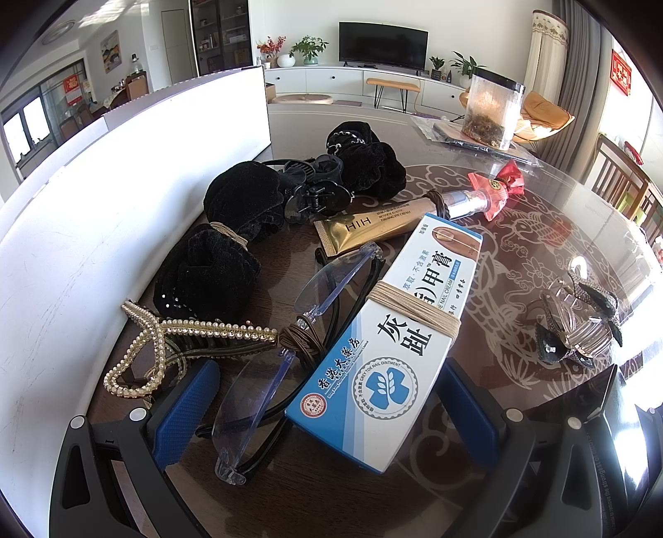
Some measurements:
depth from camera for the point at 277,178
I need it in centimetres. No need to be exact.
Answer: approximately 13 centimetres
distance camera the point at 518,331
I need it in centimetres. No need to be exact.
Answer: approximately 12 centimetres
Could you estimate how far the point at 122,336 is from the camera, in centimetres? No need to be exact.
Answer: approximately 12 centimetres
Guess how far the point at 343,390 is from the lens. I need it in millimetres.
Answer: approximately 82 millimetres
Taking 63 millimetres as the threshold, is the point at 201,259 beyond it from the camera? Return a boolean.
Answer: true
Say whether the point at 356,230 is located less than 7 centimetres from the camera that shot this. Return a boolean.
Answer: false
